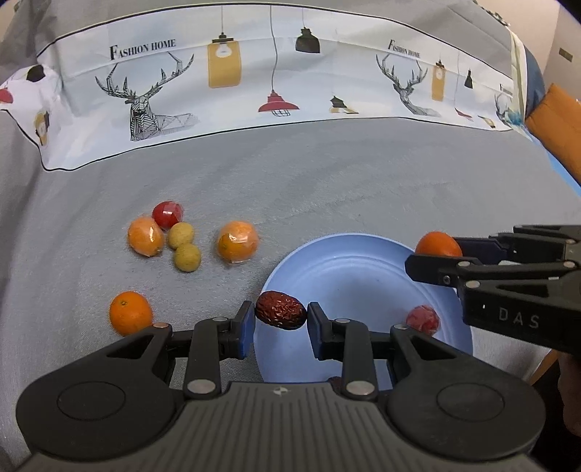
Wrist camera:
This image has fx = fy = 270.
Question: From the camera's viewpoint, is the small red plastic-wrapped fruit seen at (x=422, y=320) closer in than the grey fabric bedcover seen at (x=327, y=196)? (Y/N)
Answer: Y

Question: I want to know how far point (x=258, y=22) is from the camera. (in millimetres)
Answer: 396 millimetres or so.

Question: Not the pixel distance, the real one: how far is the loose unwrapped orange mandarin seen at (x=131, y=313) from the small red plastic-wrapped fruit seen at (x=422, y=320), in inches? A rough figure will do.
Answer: That's roughly 10 inches.

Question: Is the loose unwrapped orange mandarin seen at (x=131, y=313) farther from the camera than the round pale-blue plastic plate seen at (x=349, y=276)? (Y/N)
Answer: N

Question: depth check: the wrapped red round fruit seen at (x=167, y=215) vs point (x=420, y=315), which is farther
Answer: The wrapped red round fruit seen at (x=167, y=215) is further.

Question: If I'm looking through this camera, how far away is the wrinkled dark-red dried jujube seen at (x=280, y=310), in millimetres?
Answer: Its depth is about 150 millimetres.

